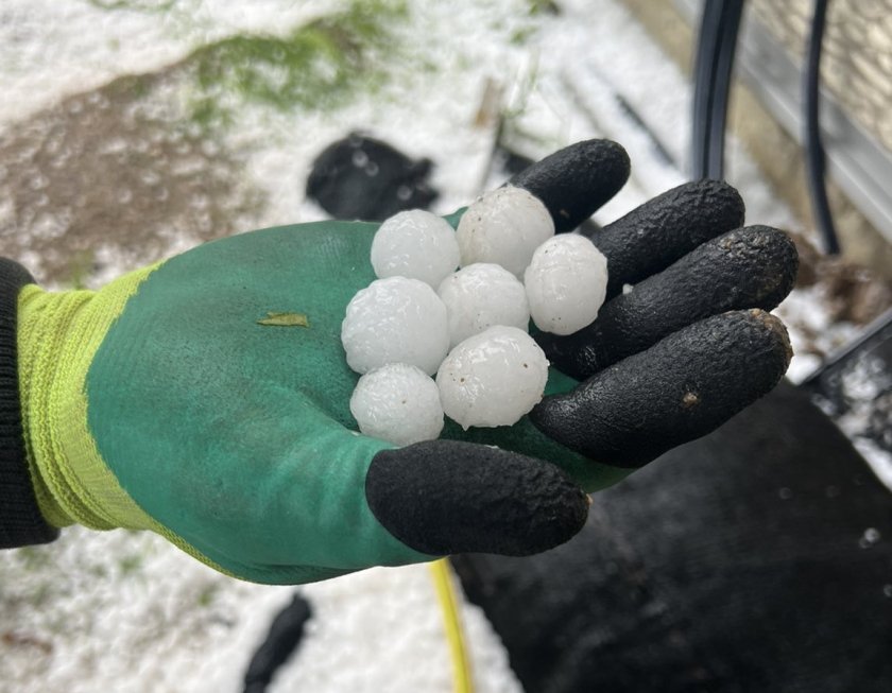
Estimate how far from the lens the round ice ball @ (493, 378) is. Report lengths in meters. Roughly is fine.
approximately 0.30 m
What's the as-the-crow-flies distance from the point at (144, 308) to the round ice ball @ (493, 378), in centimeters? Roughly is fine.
approximately 10 cm
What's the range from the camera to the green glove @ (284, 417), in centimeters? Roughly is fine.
approximately 29 cm
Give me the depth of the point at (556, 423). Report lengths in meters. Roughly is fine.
approximately 0.30 m
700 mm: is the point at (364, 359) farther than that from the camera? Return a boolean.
false
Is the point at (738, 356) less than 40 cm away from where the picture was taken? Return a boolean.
true
